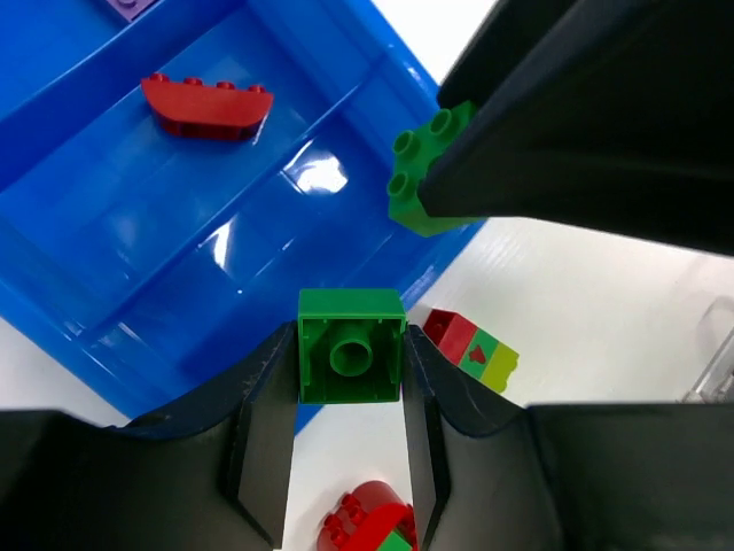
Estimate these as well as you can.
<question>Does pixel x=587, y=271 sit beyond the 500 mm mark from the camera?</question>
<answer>No.</answer>
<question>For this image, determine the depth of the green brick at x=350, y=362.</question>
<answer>141 mm from the camera.</answer>
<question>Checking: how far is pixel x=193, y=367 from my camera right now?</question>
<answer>The depth is 253 mm.</answer>
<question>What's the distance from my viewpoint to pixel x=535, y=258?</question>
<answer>Estimated at 338 mm.</answer>
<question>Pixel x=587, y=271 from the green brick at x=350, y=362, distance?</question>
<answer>Around 281 mm.</answer>
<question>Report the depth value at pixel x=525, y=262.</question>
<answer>I'd estimate 335 mm.</answer>
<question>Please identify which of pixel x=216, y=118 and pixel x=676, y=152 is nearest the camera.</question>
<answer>Pixel x=676, y=152 is nearer.</answer>
